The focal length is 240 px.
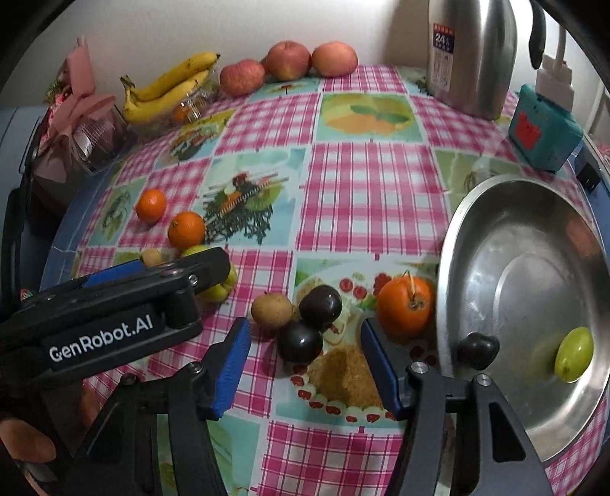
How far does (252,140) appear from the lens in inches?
9.70

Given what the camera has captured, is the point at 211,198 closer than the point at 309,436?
No

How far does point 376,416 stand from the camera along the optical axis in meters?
0.121

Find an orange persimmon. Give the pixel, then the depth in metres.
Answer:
(406, 301), 0.117 metres

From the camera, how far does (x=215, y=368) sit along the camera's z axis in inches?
3.01

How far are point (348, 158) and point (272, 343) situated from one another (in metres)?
0.176

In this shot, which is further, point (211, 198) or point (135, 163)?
point (135, 163)

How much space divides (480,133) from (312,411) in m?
0.331

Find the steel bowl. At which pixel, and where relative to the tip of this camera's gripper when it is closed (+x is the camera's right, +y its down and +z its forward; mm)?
(495,213), offset (155, -76, 11)

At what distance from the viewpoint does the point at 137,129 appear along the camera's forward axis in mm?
310

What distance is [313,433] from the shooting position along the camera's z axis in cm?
12.4

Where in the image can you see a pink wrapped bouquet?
(76,115)

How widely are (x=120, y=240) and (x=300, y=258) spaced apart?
0.827 ft

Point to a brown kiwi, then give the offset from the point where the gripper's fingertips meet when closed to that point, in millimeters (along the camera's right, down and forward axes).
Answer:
(272, 310), offset (-21, -7, 11)

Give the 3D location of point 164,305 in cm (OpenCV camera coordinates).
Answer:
(-4.8, 1.5, 7.0)

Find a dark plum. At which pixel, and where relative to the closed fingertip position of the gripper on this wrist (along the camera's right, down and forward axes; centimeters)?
(476, 349), offset (10.4, 1.6, -2.3)

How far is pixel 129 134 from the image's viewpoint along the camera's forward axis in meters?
0.417

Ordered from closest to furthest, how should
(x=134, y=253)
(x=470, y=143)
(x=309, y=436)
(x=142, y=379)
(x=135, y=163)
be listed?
(x=309, y=436) → (x=142, y=379) → (x=470, y=143) → (x=134, y=253) → (x=135, y=163)

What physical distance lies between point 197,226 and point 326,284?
0.395 ft

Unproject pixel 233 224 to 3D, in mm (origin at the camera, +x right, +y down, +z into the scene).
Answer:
(-64, -34, 203)

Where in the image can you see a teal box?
[543,128]

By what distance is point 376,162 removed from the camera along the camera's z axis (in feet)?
0.646

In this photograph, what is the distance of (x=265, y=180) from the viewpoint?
21.6cm
